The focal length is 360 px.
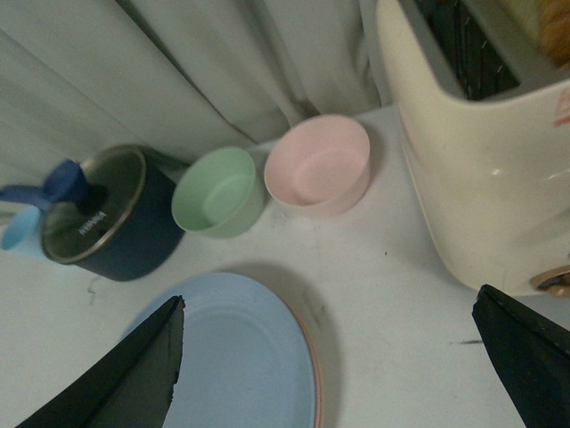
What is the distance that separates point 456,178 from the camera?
6.84 inches

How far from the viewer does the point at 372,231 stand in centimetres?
34.8

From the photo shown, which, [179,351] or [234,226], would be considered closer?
[179,351]

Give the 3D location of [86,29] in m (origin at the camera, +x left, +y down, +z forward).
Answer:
(0.180, -0.170, 0.318)

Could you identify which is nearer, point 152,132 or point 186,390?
point 186,390

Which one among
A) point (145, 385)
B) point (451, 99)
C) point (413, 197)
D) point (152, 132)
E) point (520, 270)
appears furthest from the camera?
point (152, 132)

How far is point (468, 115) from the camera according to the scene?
0.175 m

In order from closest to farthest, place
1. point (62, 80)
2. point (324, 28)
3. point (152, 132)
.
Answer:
point (324, 28) → point (62, 80) → point (152, 132)

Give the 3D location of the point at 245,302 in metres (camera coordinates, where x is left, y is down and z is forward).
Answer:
(0.039, 0.083, 0.349)

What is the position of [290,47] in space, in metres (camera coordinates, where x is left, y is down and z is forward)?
(-0.005, -0.158, 0.326)

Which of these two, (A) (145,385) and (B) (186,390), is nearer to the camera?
(A) (145,385)

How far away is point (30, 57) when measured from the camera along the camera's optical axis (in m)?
0.348

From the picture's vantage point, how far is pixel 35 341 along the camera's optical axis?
501 mm

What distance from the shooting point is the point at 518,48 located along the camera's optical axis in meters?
0.185

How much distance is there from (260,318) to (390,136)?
23.8cm

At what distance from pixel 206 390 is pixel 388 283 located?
20.0cm

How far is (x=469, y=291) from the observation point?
280mm

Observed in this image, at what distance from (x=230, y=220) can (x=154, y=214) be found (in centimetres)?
10.7

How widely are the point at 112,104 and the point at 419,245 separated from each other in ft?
1.176

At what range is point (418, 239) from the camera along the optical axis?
0.323 meters

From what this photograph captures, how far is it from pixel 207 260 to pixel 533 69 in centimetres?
35.4

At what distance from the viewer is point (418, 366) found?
0.271 metres

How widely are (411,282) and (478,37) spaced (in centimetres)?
19.0
